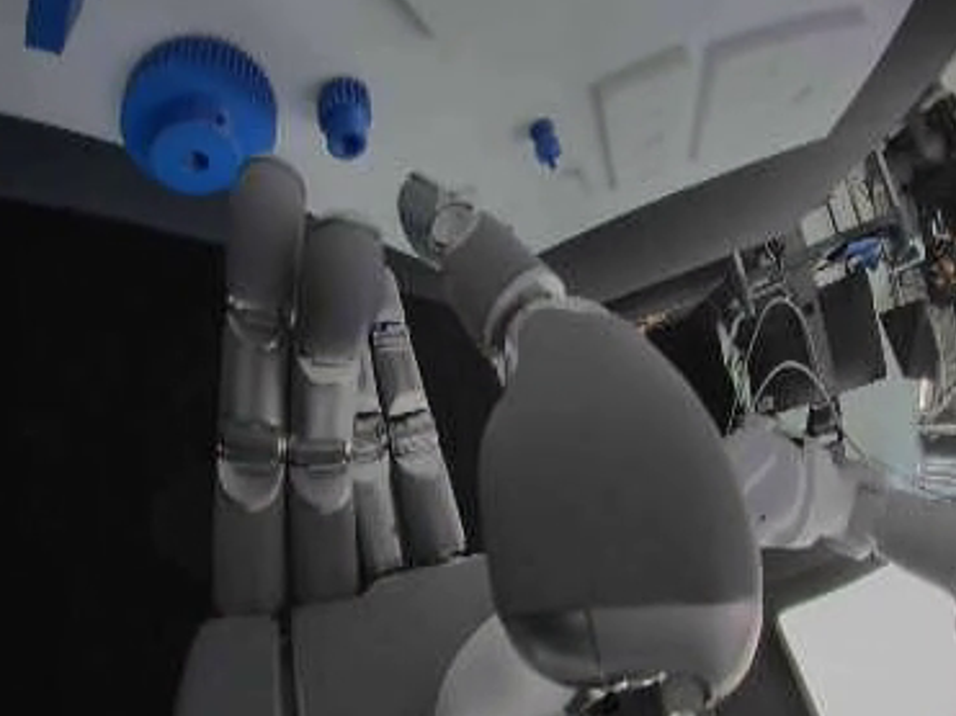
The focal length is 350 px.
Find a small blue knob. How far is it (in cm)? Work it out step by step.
Location: (344, 117)
Edges: (345, 78), (345, 158)
Size in the image = 158 − 78 = 80 px
Actual size ≈ 2.6 cm
Distance = focal length × actual size / size in the image = 350 × 2.6 / 80 = 11.4 cm
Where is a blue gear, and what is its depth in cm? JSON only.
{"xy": [194, 112], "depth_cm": 8.2}
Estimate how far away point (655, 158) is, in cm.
20.7
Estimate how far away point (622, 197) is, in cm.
26.0
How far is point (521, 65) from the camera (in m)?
0.129
